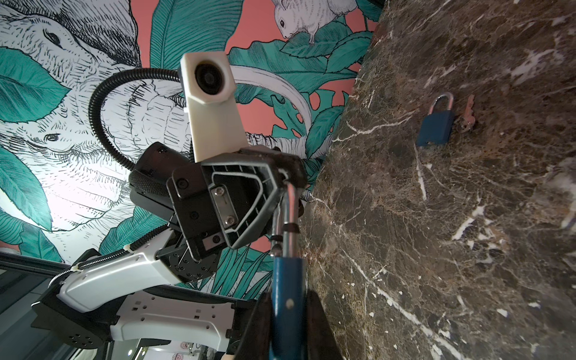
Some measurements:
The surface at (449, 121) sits 23.4 cm from the camera.
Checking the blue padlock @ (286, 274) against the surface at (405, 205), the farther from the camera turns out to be the surface at (405, 205).
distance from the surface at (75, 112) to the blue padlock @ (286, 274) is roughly 73.7 cm
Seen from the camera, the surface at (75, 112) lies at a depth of 52.4 cm.
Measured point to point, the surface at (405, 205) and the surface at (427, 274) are 8.5 cm apart.
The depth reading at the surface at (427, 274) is 21.6 cm.
